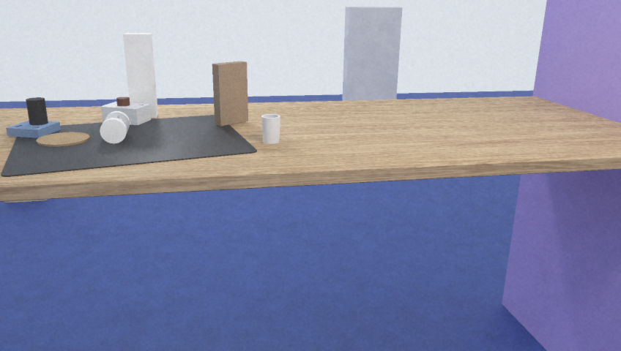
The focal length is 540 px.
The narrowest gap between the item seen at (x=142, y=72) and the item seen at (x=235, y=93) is 16.9 centimeters.
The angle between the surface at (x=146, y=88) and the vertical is 0 degrees.
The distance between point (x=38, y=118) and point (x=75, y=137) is 10.9 centimeters.
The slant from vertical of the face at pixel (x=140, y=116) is 0 degrees.
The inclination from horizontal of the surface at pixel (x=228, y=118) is 90 degrees.
